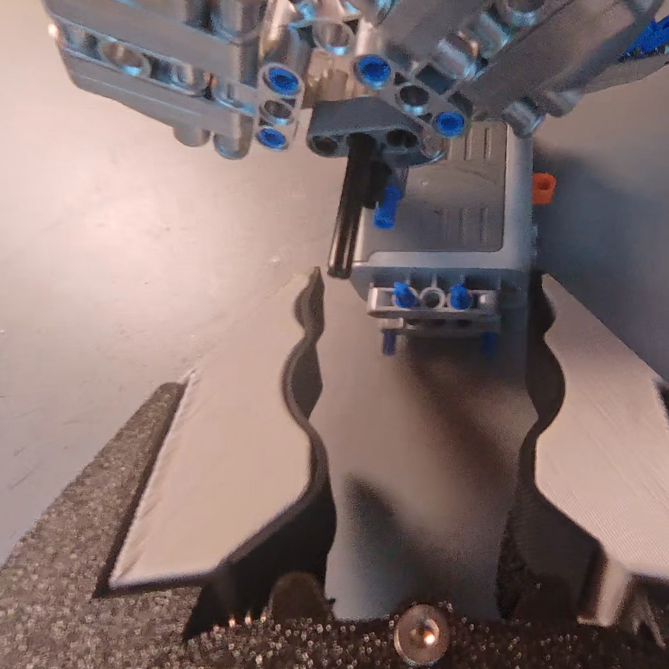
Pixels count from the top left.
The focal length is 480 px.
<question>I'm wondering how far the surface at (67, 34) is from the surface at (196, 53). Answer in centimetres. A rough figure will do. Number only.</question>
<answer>2</answer>
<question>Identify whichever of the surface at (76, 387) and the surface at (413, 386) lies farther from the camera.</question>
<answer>surface at (76, 387)</answer>
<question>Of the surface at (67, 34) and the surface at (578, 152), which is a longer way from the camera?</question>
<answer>surface at (578, 152)</answer>
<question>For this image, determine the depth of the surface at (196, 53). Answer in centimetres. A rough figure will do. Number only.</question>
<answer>8</answer>
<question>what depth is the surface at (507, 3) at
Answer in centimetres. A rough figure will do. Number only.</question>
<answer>6</answer>
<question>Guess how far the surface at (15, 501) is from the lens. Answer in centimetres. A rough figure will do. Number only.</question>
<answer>19</answer>
